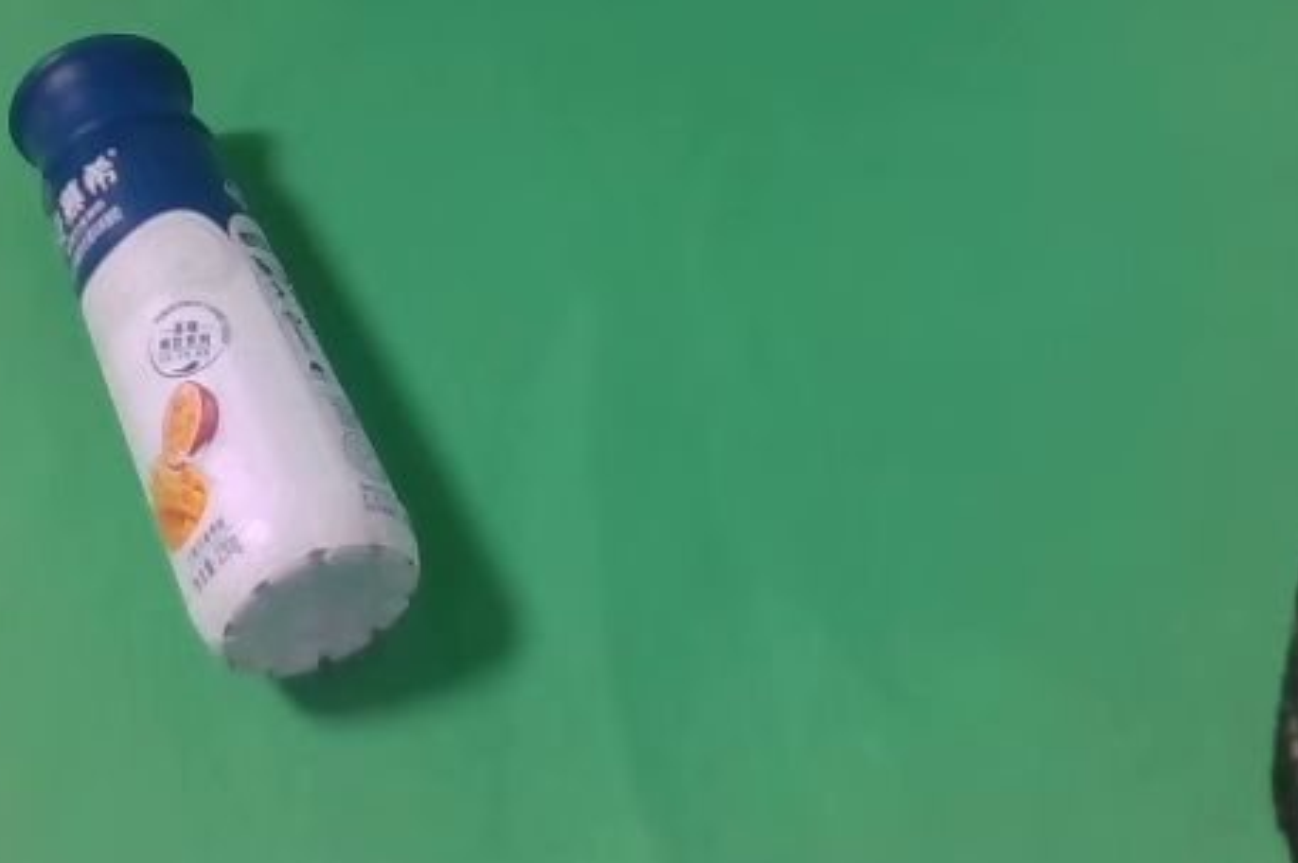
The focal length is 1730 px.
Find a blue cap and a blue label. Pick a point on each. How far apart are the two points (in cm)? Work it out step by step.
Blue cap: pixel (100, 80), depth: about 45.5 cm
Blue label: pixel (126, 174), depth: about 43.4 cm
Gap in the image plane: about 2.8 cm
Depth gap = 45.5 - 43.4 = 2.1 cm
Distance = sqrt(gap in the image plane^2 + depth gap^2) = sqrt(2.8^2 + 2.1^2) = 3.5 cm
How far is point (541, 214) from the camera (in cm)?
47.6
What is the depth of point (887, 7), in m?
0.517
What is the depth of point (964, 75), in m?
0.497
